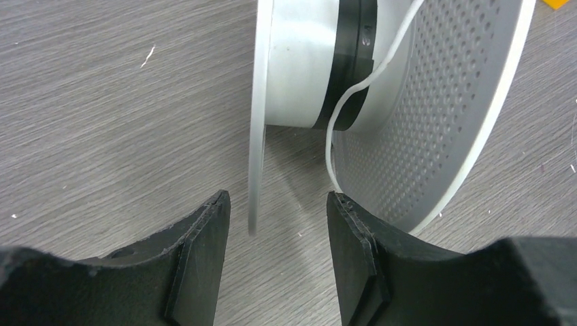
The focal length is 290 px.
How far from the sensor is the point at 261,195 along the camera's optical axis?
9.41 inches

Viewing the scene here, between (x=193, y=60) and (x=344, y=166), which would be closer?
(x=344, y=166)

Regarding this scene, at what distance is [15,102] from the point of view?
0.755 feet

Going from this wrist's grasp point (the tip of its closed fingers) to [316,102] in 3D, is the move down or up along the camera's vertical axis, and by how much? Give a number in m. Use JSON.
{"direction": "up", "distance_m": 0.050}

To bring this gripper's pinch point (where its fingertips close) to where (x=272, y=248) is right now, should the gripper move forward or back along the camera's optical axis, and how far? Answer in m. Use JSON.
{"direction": "forward", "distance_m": 0.080}

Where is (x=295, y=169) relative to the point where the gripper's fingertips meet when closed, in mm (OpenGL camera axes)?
(9, 14, -100)

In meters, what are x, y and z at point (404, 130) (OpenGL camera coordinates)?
(0.056, 0.016, -0.140)

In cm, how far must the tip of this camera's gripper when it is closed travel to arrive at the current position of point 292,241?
9.4

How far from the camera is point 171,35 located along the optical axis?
0.871 ft

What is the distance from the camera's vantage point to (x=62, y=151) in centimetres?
22.6

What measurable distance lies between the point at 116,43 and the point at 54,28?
5.3 centimetres

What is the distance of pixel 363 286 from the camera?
83 millimetres

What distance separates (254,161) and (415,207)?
7.3cm

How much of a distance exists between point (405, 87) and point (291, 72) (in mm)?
56

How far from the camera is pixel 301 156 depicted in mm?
253

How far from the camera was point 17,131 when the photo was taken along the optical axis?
0.225m

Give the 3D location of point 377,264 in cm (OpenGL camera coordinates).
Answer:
(2.2, -2.5, -7.3)

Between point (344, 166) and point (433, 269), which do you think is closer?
point (433, 269)

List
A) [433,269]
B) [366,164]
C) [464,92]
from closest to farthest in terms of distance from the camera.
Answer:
[433,269], [464,92], [366,164]

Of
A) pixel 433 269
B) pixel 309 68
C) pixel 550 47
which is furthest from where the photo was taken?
pixel 550 47

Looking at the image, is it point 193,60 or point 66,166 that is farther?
point 193,60

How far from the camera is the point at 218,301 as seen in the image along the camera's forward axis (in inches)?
8.42

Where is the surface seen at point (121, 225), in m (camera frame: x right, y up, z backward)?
(-0.125, -0.046, -0.218)

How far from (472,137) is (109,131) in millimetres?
247

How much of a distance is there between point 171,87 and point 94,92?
0.201 ft

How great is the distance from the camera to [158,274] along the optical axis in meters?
0.060

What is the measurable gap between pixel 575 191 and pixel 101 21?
18.61 inches
